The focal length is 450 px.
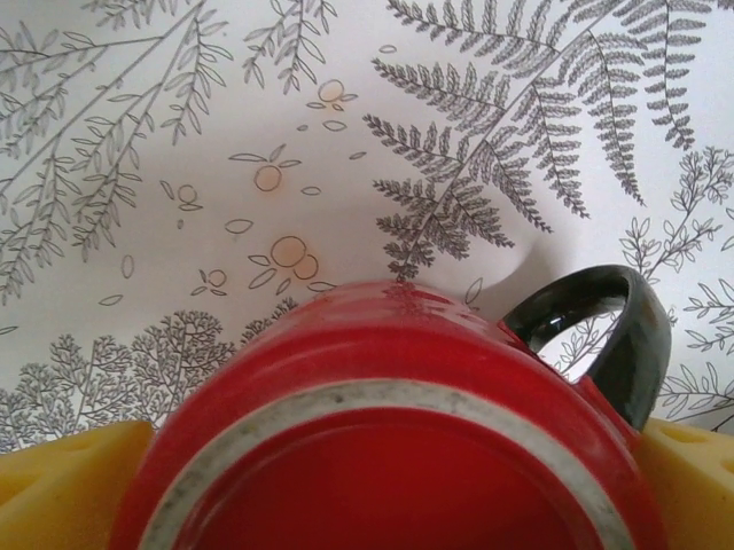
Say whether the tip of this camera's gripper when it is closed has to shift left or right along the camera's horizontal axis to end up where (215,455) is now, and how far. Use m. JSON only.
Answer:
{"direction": "left", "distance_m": 0.024}

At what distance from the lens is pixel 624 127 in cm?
14.0

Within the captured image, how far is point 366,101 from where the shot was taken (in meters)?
0.141

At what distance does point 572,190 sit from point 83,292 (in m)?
0.161

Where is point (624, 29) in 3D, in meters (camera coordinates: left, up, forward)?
(-0.080, 0.078, 0.139)

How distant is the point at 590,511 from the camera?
0.063 m

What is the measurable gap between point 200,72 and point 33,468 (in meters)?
0.119

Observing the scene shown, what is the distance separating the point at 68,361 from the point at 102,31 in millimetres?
108

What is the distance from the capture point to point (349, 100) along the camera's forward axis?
0.141m

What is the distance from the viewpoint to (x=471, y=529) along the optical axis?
0.066 m

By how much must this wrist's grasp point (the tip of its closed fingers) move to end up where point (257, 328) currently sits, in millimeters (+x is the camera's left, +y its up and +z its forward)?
(38, 17, 50)

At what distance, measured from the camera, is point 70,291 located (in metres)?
0.144

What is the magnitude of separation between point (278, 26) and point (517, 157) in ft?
0.285

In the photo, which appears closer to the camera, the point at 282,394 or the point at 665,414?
the point at 282,394

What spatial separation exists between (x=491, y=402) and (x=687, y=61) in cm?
14.3

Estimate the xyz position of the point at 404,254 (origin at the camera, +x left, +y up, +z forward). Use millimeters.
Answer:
(-11, 7, 142)

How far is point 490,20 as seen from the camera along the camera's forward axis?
140 mm

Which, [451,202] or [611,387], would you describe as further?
[451,202]

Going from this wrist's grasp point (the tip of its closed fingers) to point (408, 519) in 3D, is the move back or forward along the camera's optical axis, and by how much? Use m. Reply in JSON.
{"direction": "back", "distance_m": 0.028}

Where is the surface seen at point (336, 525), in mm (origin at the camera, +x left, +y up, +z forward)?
(5, -37, 66)

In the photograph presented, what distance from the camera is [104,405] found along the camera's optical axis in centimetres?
14.5

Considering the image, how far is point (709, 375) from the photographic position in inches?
5.56

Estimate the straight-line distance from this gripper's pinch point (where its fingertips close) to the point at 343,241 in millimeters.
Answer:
67

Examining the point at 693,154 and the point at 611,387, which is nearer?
the point at 611,387

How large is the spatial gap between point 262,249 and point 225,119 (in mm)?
43
